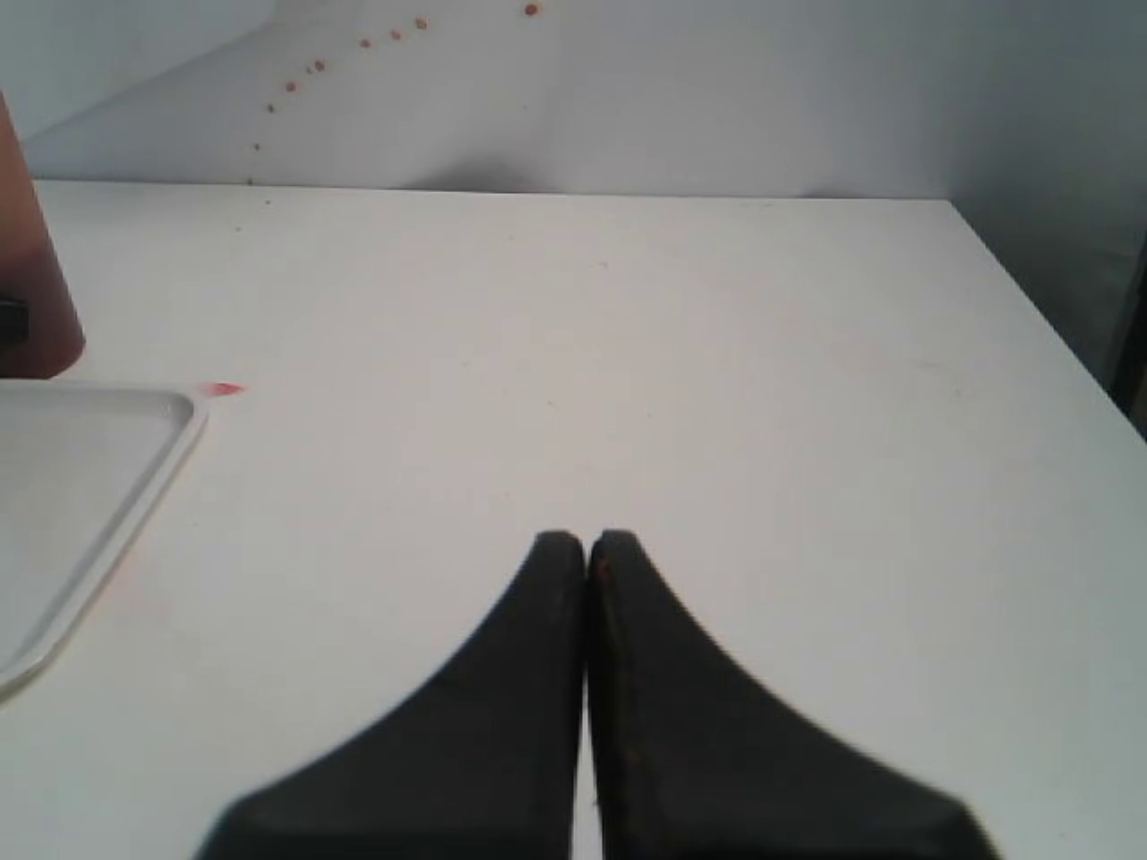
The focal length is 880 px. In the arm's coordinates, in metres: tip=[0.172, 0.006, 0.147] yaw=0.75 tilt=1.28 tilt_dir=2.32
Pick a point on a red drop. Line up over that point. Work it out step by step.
Red drop: at (221, 389)
Going straight down, the gripper lands: below the picture
Error right in the picture ≈ -0.184 m
Error up in the picture ≈ 0.306 m
Picture right, in the arm's axes = (cos(yaw), sin(yaw)) = (cos(0.75), sin(0.75)) = (0.732, 0.682)
Picture up, in the arm's axes = (-sin(yaw), cos(yaw)) = (-0.682, 0.732)
Move = error right × picture right + error up × picture up = -0.184 × (0.732, 0.682) + 0.306 × (-0.682, 0.732) = (-0.343, 0.099) m
New position = tip + move = (0.172, 0.006) + (-0.343, 0.099) = (-0.171, 0.105) m
Length of the move = √((-0.343)² + 0.099²) = 0.357 m
Lined up already (within 0.02 m)? 0.357 ≥ 0.02, so no
